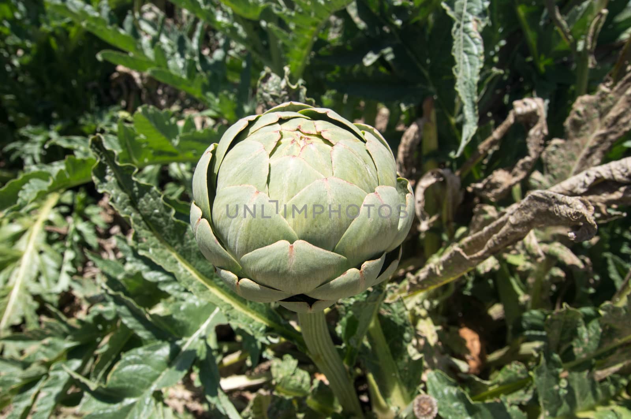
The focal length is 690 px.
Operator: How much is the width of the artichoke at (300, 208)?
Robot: 0.096 meters
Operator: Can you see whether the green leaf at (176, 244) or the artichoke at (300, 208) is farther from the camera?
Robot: the green leaf
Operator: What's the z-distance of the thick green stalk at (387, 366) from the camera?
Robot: 0.427 meters
